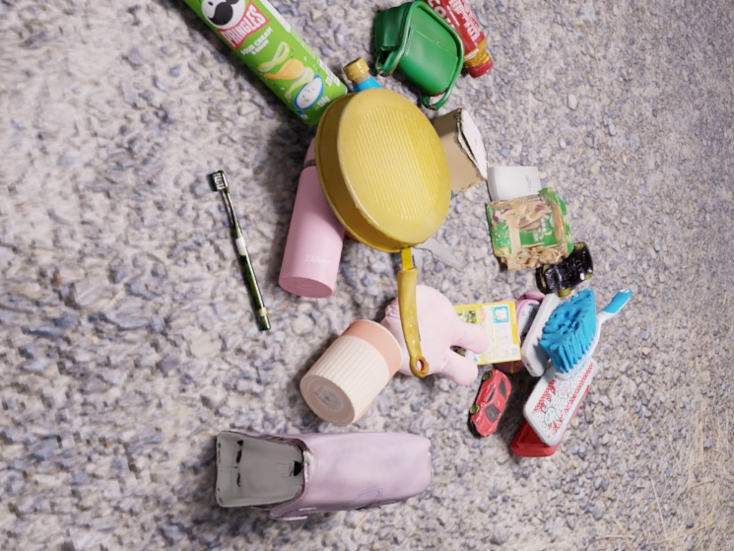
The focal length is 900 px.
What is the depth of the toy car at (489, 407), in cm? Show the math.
Edges: (501, 371), (476, 436)
Actual size ≈ 10.4 cm
Apparent size = sqrt((501 - 476)^2 + (436 - 371)^2) = 70 px
Distance = focal length * actual size / apparent size = 900 * 10.4 / 70 = 133.7 cm
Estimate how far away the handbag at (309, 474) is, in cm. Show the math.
Edges: (215, 474), (431, 477)
Actual size ≈ 23.6 cm
Apparent size = sqrt((431 - 215)^2 + (477 - 474)^2) = 216 px
Distance = focal length * actual size / apparent size = 900 * 23.6 / 216 = 98.3 cm
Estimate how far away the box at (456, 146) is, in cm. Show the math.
Edges: (451, 110), (473, 186)
Actual size ≈ 10.9 cm
Apparent size = sqrt((473 - 451)^2 + (186 - 110)^2) = 79 px
Distance = focal length * actual size / apparent size = 900 * 10.9 / 79 = 124.2 cm
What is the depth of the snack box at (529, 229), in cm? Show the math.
Edges: (491, 240), (567, 221)
Actual size ≈ 12.5 cm
Apparent size = sqrt((567 - 491)^2 + (240 - 221)^2) = 78 px
Distance = focal length * actual size / apparent size = 900 * 12.5 / 78 = 144.2 cm
